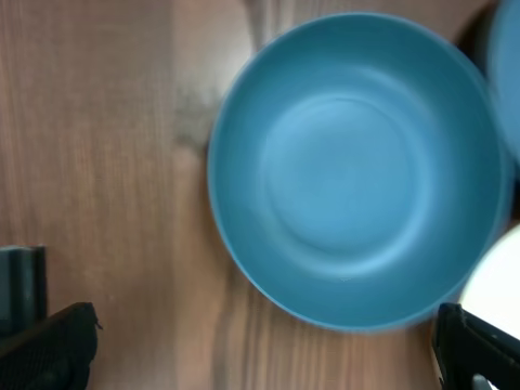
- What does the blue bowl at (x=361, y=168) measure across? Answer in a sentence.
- The estimated width of the blue bowl at (x=361, y=168) is 20 centimetres.
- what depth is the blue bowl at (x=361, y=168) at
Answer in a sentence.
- The z-distance from the camera to the blue bowl at (x=361, y=168) is 27 centimetres.
